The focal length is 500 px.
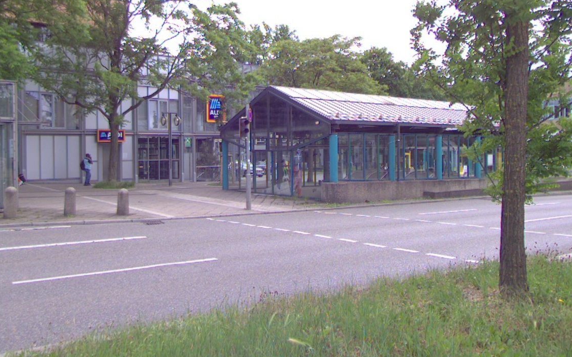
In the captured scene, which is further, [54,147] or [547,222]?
[54,147]

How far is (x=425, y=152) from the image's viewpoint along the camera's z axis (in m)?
23.3

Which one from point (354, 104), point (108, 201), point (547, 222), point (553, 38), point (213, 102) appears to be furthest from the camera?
point (213, 102)

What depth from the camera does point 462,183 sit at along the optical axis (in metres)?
25.0

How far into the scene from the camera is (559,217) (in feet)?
44.4

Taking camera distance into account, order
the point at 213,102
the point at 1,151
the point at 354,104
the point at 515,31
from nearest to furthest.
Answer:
the point at 515,31 → the point at 1,151 → the point at 354,104 → the point at 213,102

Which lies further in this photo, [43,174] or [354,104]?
[43,174]

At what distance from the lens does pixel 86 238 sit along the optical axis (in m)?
9.29

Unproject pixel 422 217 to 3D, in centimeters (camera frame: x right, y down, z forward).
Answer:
(341, 95, 1315)

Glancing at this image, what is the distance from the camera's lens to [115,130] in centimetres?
2513

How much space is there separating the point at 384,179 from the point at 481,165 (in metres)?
16.2

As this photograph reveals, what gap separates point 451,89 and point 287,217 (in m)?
8.63

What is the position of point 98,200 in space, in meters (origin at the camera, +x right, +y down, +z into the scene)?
(-6.41, 0.71, 16.61)

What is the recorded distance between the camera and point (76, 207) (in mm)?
14040

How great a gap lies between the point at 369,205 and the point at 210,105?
19.3 metres

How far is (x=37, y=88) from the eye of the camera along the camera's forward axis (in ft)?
87.3

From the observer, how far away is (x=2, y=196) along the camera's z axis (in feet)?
40.0

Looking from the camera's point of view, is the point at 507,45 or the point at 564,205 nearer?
the point at 507,45

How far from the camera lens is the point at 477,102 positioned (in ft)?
16.9

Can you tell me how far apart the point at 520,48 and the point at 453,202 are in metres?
15.2

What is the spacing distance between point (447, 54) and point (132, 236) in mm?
6695

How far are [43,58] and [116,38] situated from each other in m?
3.78

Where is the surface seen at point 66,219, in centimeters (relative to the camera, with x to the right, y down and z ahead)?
(-556, 101, 1234)
